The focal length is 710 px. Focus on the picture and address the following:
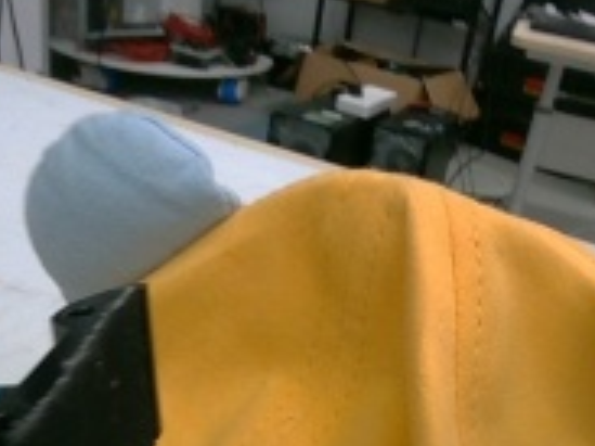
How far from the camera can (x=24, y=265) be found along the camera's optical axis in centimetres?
32.8

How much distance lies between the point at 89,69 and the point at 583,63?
219.5 centimetres

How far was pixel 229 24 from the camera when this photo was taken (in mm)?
3383

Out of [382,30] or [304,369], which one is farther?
[382,30]

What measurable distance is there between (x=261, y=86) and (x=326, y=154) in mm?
1798

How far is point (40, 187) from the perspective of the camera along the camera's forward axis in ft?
0.467

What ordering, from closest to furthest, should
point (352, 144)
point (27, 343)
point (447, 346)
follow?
point (447, 346)
point (27, 343)
point (352, 144)

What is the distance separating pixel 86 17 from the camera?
9.982ft

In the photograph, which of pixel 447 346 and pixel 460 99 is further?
pixel 460 99

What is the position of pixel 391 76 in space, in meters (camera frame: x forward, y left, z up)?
(2.684, -0.354, 0.541)

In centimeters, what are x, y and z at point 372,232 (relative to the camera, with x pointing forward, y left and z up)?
(13.3, -1.4, -0.2)

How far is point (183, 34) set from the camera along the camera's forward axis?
3.038 m

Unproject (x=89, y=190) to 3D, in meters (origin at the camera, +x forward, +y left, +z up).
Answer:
(0.138, 0.040, 0.006)

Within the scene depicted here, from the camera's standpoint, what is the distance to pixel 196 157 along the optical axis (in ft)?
0.462

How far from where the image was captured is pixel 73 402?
73 millimetres

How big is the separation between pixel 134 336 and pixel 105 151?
57 millimetres

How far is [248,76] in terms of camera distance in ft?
10.445

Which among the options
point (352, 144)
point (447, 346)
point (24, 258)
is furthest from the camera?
point (352, 144)

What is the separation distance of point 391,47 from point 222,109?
0.907 m

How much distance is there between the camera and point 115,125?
14.0cm

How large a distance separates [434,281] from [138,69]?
2916 millimetres

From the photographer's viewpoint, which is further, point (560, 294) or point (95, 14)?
point (95, 14)

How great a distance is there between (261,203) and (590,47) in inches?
55.32
